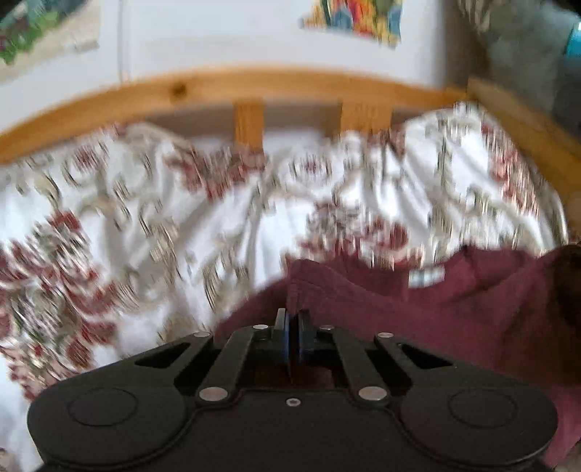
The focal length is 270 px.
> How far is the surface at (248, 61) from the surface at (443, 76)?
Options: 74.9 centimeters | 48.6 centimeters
48.6 centimeters
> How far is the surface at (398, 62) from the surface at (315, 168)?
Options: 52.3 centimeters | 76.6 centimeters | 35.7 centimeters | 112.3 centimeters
35.7 centimeters
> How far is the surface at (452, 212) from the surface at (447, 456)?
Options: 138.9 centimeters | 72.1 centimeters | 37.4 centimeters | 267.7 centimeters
37.4 centimeters
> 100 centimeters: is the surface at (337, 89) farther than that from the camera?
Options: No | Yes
No
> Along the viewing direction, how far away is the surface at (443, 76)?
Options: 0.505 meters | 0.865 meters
0.505 meters
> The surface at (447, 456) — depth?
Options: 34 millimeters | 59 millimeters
34 millimeters
